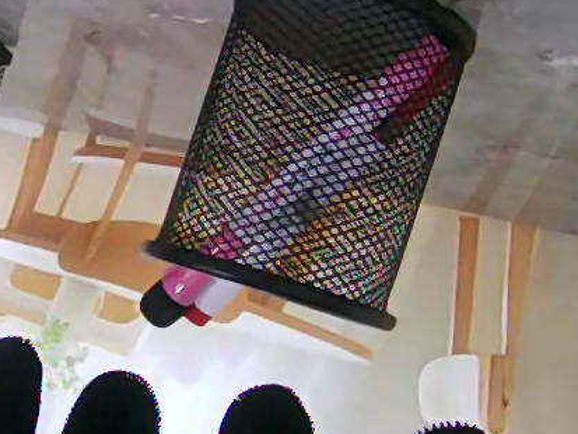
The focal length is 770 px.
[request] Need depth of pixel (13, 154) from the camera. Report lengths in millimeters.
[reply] 692 mm
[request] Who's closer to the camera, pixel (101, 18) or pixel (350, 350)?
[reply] Pixel (101, 18)
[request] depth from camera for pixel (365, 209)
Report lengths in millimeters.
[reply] 264 mm
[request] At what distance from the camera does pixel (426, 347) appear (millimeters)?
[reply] 523 mm
